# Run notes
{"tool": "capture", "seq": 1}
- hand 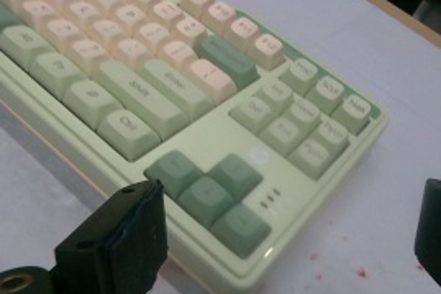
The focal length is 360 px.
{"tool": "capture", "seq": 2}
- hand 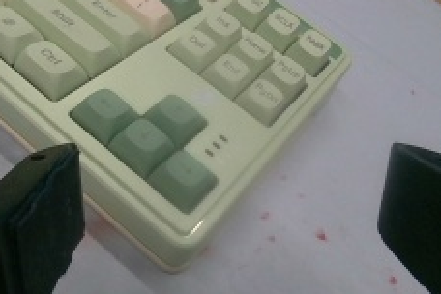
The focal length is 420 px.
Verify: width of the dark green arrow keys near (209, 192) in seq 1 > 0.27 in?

Yes.

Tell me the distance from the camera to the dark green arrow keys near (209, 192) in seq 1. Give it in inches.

Roughly 5.8 in.

